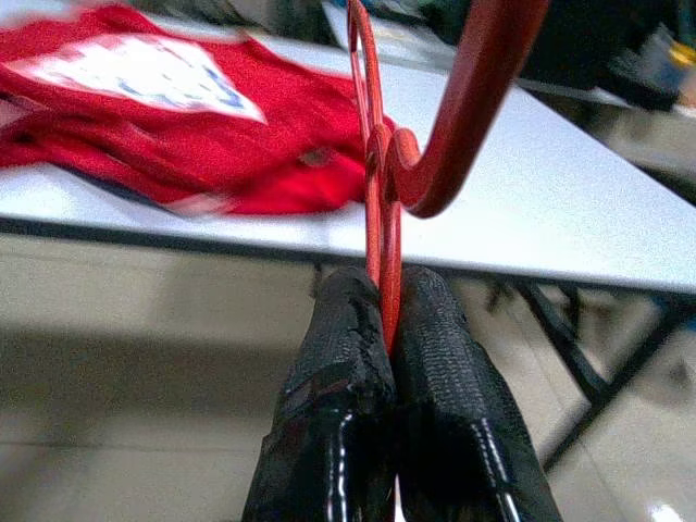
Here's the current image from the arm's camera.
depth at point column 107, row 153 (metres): 0.337
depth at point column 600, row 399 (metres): 0.585
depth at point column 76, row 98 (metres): 0.343
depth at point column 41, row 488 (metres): 0.811
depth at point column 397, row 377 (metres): 0.066
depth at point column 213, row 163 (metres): 0.322
